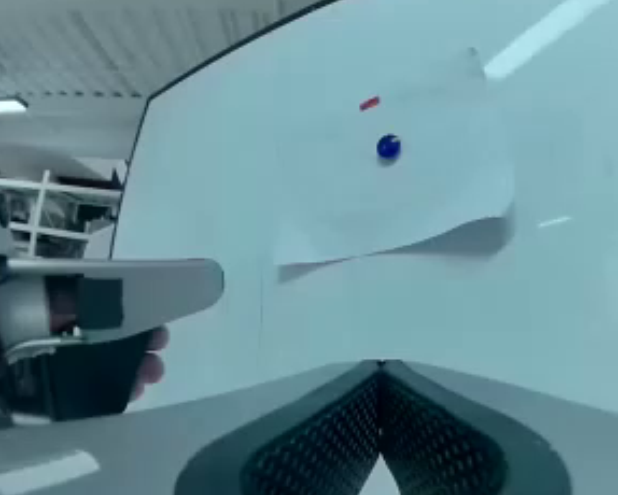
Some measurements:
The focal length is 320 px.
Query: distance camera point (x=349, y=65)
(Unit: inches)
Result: 15.5 in
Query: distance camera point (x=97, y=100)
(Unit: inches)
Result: 114.1 in
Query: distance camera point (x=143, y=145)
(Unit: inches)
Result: 30.2 in
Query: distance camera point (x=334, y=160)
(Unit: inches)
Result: 15.5 in
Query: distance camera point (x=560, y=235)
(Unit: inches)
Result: 9.3 in
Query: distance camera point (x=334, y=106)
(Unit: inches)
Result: 15.8 in
